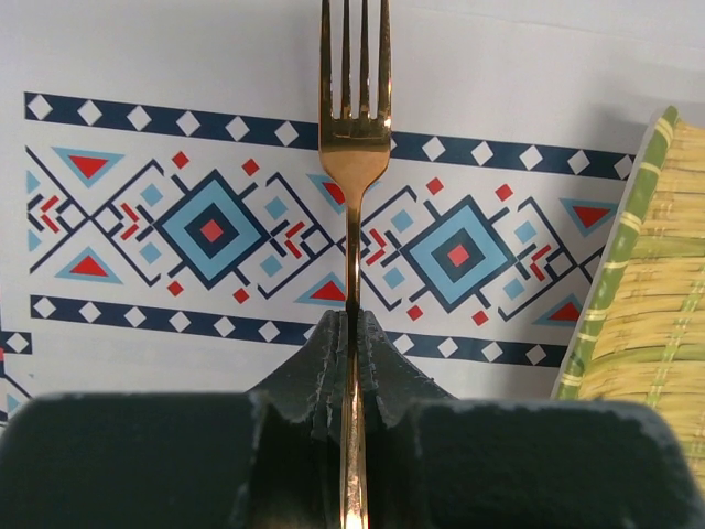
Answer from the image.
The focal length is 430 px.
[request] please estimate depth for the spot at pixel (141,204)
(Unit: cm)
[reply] approximately 16.7 centimetres
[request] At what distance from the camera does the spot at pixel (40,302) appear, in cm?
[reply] approximately 17.5 centimetres
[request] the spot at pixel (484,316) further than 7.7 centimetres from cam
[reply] yep
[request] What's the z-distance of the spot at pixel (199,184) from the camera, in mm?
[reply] approximately 165 millimetres
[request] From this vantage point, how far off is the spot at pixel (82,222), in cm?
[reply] approximately 16.8 centimetres
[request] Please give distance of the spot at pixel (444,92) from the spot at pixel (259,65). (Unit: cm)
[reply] approximately 6.8 centimetres
